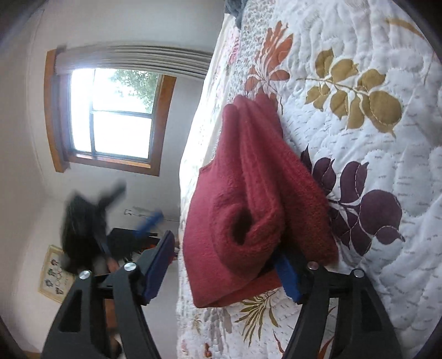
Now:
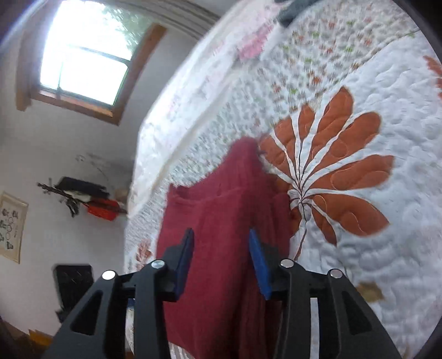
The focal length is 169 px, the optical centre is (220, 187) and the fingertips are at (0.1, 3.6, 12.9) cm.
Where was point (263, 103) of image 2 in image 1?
[242, 72]
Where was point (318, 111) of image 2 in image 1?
[261, 48]
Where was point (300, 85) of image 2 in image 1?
[254, 47]
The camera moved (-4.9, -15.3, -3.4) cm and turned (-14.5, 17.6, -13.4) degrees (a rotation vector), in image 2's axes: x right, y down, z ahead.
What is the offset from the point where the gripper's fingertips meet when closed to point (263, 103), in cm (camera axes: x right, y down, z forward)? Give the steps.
Same point in image 1: (242, 72)
Lens distortion: too large to triangulate
Depth ≈ 27.6 cm
Right of the camera ≈ 7.8 cm
Down from the camera ≈ -15.4 cm
From the fingertips = (right, down, depth) − fingertips = (7.8, -15.4, 27.6) − (0.1, 3.6, 12.9) = (7.7, -19.0, 14.7) cm
If I closed now, would that point be between the fingertips? no
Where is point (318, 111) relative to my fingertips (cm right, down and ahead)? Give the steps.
Same point in image 1: (261, 48)
Lens distortion: too large to triangulate
Depth ≈ 17.7 cm
Right of the camera ≈ 12.7 cm
Down from the camera ≈ -9.9 cm
From the fingertips = (right, down, depth) − fingertips = (12.7, -9.9, 17.7) − (0.1, 3.6, 12.9) = (12.6, -13.5, 4.8) cm
If I closed now, would that point be between the fingertips? no
